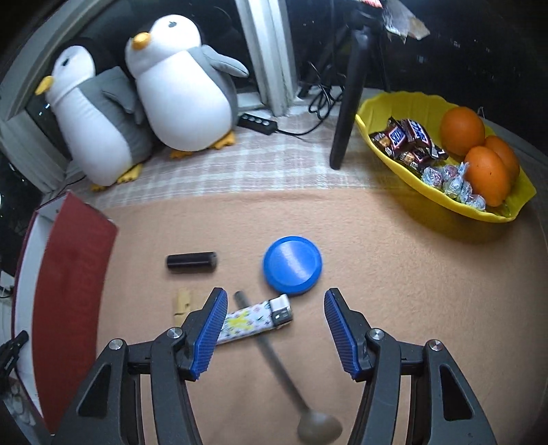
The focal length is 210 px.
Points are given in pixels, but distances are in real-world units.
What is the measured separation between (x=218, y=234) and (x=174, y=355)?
15.8 centimetres

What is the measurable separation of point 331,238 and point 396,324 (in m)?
0.100

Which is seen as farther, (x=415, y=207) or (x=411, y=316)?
(x=415, y=207)

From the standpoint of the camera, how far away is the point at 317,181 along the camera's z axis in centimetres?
22.1

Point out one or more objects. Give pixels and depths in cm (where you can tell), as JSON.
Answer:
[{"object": "yellow bowl", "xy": [411, 192]}, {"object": "black cylinder", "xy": [192, 262], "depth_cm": 18.8}, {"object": "blue disc", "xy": [292, 265], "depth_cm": 17.3}, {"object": "spoon", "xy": [281, 370], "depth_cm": 15.0}, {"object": "wooden strip", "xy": [182, 305], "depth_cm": 17.4}, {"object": "counter", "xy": [377, 274], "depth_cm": 17.0}]

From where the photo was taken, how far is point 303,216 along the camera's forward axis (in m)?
0.206

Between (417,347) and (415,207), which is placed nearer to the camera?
(417,347)

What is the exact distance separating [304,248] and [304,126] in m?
0.186

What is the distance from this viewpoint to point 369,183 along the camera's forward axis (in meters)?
0.210

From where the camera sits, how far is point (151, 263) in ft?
0.695

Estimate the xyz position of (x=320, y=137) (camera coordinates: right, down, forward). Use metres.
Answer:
(0.059, -0.132, 0.252)

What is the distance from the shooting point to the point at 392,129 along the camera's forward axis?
0.193 meters

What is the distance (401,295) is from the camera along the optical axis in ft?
0.519

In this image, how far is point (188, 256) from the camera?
0.190m

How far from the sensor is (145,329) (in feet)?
0.589

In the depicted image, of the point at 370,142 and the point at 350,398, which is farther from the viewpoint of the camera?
the point at 370,142

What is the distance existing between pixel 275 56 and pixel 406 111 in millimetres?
195

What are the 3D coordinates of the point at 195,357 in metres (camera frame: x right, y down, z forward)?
(-0.029, 0.044, 0.065)
